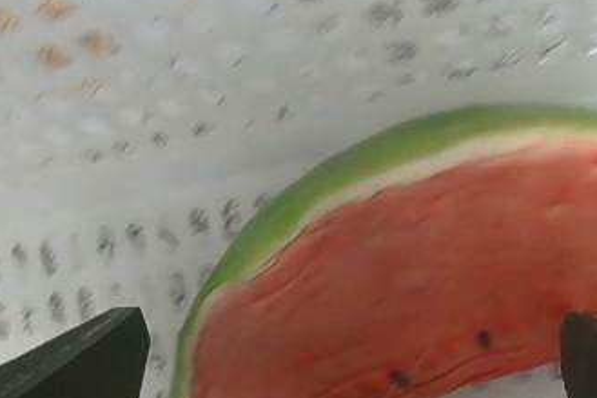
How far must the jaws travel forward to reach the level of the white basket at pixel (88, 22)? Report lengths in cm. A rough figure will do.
3 cm
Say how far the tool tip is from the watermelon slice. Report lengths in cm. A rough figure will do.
2 cm
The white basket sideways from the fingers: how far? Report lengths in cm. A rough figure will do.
5 cm left
